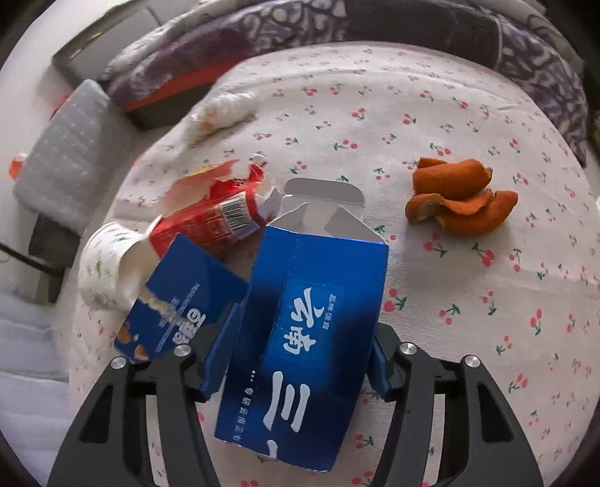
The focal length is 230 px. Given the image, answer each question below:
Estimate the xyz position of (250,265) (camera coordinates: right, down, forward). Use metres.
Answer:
(-0.030, 0.011, 0.152)

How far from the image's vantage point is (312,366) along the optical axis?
0.264 ft

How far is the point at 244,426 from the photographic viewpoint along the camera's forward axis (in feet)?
0.25

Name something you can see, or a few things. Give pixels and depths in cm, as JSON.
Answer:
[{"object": "red torn package", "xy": [214, 217], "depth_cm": 13.2}, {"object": "crushed paper cup", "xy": [105, 266], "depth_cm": 12.4}, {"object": "blue carton", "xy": [308, 337], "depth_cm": 8.4}, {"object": "table", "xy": [469, 131], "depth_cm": 13.7}]

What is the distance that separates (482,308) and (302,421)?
113 mm

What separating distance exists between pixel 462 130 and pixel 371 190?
4.37 inches

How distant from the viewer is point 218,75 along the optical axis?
462 mm

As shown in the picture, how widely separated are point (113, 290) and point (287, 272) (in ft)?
0.41

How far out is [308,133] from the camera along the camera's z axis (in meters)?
0.18

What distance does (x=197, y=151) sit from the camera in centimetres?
21.0

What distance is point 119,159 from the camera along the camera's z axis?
2.845 ft

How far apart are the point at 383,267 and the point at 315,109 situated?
0.17 metres

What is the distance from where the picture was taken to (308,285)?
0.09 metres

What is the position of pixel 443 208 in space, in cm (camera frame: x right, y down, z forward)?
(8.2, -2.2, 10.8)

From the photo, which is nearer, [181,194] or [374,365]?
[374,365]

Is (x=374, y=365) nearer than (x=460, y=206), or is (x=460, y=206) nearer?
(x=374, y=365)

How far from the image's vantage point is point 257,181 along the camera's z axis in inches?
5.33

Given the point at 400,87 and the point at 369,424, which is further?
the point at 400,87
